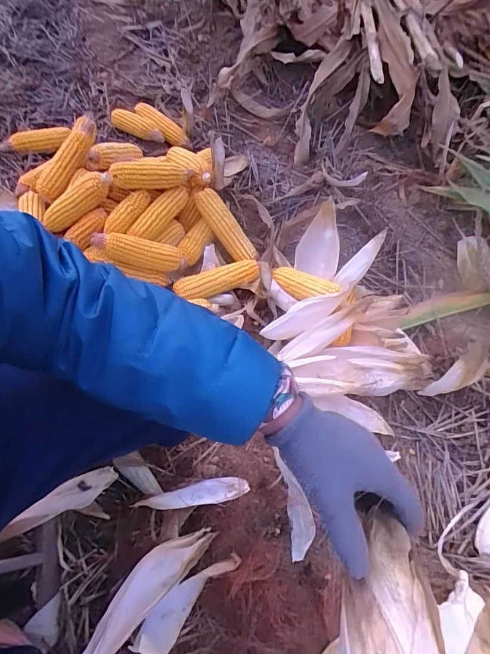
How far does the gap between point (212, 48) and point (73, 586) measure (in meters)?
1.670

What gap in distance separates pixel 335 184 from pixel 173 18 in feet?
3.706

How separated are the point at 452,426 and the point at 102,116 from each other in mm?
1284

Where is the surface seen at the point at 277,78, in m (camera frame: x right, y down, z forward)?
(0.113, -0.866, 1.360)

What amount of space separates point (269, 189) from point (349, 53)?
497 millimetres

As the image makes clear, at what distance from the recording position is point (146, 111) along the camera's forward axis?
1.174 metres

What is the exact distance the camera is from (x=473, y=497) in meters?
0.686

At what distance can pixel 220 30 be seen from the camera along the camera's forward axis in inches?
60.09

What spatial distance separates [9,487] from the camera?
1.183 ft

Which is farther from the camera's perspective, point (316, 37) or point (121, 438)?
point (316, 37)

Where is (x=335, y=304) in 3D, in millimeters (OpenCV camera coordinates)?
(169, -42, 730)

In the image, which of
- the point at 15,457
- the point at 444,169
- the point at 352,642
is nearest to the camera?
the point at 352,642

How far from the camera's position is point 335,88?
3.895 feet

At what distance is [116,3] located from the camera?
1627 millimetres

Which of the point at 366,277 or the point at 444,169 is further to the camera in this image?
the point at 444,169

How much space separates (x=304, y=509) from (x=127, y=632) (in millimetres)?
304

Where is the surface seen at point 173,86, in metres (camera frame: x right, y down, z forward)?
(-0.247, -0.826, 1.338)

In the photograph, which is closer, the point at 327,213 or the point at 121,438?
the point at 121,438

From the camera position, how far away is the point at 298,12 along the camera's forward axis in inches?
50.88

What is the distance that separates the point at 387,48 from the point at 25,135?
0.983 m

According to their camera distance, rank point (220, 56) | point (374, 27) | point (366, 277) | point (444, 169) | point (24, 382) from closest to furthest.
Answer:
point (24, 382) → point (366, 277) → point (444, 169) → point (374, 27) → point (220, 56)

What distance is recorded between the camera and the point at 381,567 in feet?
0.972

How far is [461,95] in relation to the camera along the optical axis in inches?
49.52
